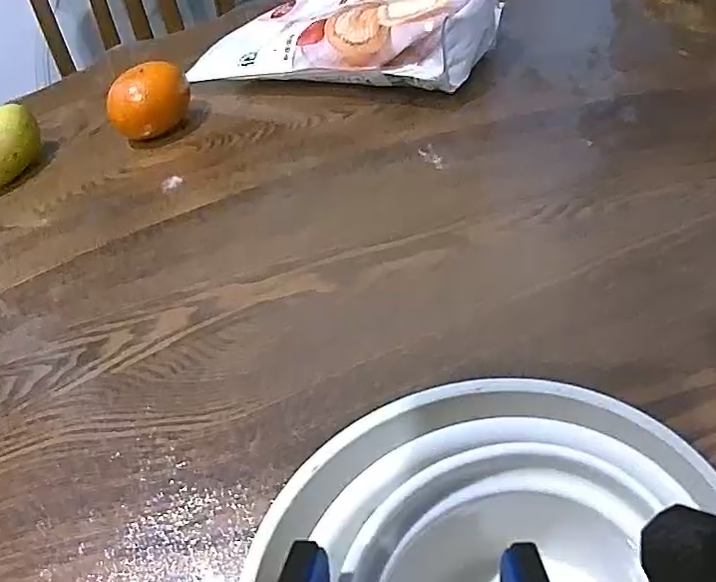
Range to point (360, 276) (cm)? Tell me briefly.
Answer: Point (360, 276) sits about 29.6cm away.
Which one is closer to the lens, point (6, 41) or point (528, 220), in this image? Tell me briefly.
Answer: The nearer one is point (528, 220).
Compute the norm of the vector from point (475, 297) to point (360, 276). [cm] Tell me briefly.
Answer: approx 5.7cm
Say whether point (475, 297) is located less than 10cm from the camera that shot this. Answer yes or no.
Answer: No.
